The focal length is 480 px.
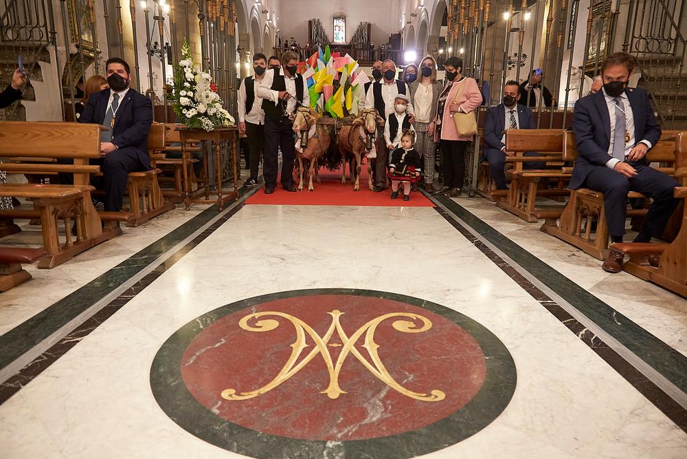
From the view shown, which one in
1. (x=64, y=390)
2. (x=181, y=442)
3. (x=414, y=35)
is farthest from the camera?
(x=414, y=35)

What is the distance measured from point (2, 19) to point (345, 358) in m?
6.05

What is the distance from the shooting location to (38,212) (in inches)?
151

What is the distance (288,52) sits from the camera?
593 cm

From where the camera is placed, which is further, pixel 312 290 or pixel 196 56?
pixel 196 56

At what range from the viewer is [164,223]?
4363 mm

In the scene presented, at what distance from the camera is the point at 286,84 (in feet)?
19.6

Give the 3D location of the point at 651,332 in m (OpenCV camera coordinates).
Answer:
(1.43, 0.48, 2.22)

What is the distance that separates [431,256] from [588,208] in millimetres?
1308

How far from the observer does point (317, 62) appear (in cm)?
709

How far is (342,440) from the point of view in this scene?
144 cm

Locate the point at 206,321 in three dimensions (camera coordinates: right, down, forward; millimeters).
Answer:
(-651, 434, 2270)

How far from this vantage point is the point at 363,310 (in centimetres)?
242

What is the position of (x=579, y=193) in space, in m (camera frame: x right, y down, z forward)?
(1.84, -0.28, 3.73)

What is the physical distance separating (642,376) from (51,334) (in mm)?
2450

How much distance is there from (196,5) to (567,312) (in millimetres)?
13412

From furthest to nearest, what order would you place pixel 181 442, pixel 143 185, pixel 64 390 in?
1. pixel 143 185
2. pixel 64 390
3. pixel 181 442

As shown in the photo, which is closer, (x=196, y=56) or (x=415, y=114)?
(x=415, y=114)

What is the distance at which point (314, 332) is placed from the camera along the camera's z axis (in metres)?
2.15

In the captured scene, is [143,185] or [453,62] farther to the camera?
[453,62]

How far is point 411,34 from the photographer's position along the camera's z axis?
72.6ft

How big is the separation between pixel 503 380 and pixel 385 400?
1.56 feet

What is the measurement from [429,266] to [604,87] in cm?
206
